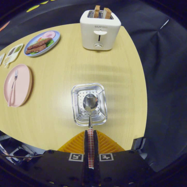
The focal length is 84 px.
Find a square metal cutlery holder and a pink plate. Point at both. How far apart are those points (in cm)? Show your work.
Square metal cutlery holder: pixel (101, 114), depth ≈ 27.7 cm
Pink plate: pixel (22, 83), depth ≈ 26.4 cm
Difference in the image plane ≈ 36.7 cm
Depth difference = 27.7 − 26.4 = 1.3 cm
Distance = √(difference in the image plane² + depth difference²) = √(36.7² + 1.3²) = 36.7 cm
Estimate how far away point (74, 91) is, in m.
0.282
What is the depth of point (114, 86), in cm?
29.6
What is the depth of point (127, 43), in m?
0.324
